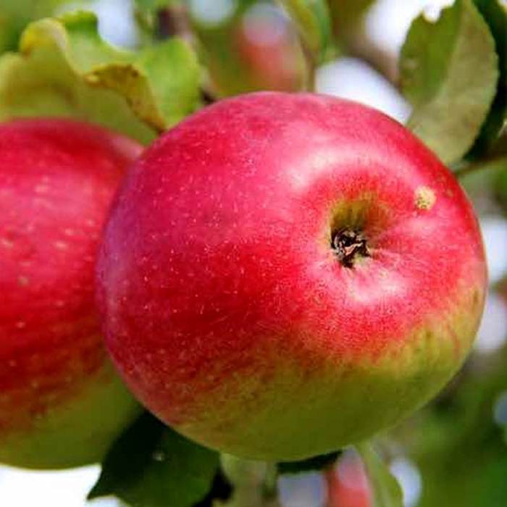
please estimate depth for the apple calyx
[millimetres] Answer in a sentence. -> In this image, the depth of the apple calyx is roughly 369 mm.
the red apple at (289, 275) further from lens than the green leaf at (308, 463)
(yes/no) -> no
What distance separates point (418, 337) from the camera in millimetres? Answer in a sentence. -> The distance between the lens and point (418, 337) is 363 mm.
Say the depth of point (490, 3). [millimetres] Answer in a sentence. -> Judging by eye, point (490, 3) is 424 mm from the camera.
Compute the depth of point (73, 295) in camera coordinates. [millimetres] Answer in a sentence. -> Relative to the camera, point (73, 295) sits at a depth of 409 mm.
What is the Euclidean distance between the red apple at (289, 275) and the apple calyx at (349, 246) in millimetres? Answer in a sentence. -> As the crow flies, the red apple at (289, 275) to the apple calyx at (349, 246) is 18 mm.
If I'm looking through this camera, how far away is point (72, 182) in millimetres? Answer in a sentence. -> The distance from the camera to point (72, 182) is 420 mm.
